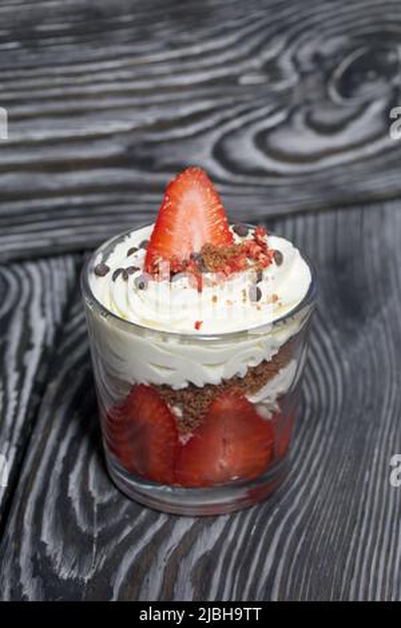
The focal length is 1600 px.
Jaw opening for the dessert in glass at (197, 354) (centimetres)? Approximately 7.7 centimetres.
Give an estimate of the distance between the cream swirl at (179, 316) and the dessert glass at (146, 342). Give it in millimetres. Somewhere around 16 millimetres.
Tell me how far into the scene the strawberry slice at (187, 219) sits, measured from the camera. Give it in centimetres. It's about 58.9 centimetres away.
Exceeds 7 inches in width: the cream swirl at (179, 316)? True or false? false
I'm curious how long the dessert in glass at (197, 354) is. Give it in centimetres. I'd put the dessert in glass at (197, 354) at 12.6 centimetres.
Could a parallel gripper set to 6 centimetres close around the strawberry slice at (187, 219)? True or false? true
